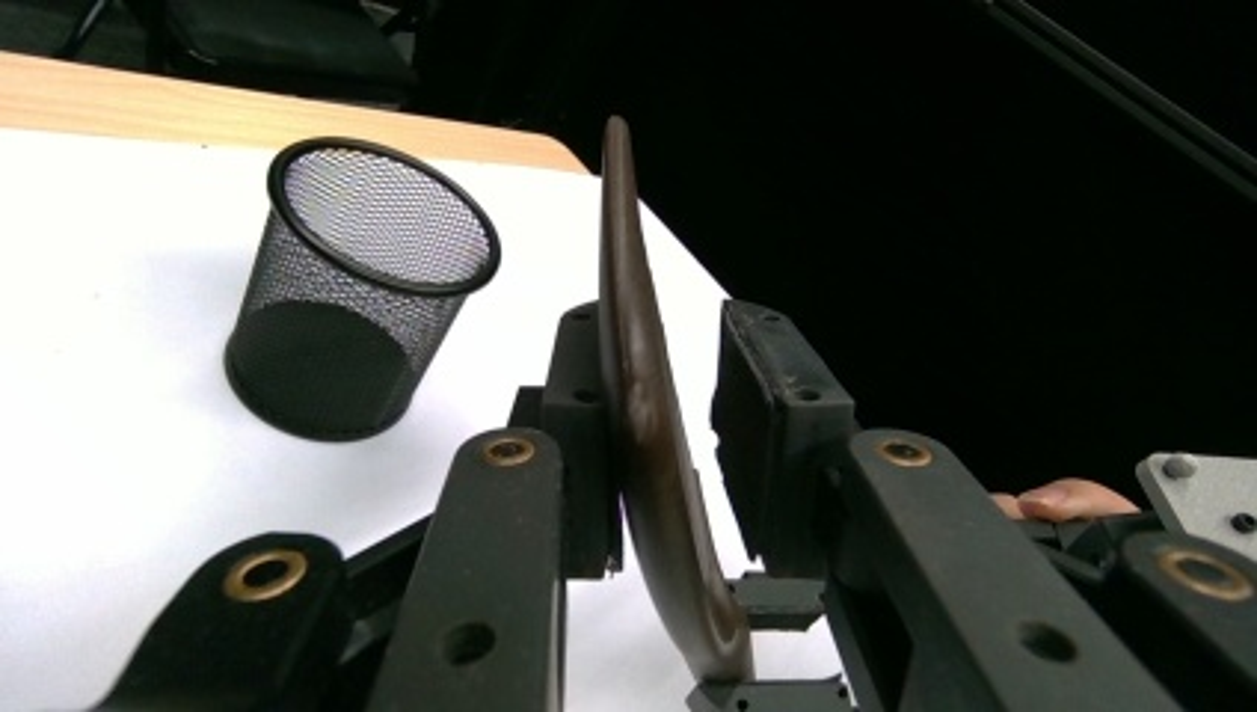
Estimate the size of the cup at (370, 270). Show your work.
Physical span ≈ 12.8 cm
Endpoints: (330, 440), (399, 151)
Span in the image = √((399 - 330)² + (440 - 151)²) = 297 px
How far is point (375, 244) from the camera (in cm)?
29.4
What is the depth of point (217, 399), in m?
0.27
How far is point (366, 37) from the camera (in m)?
1.07
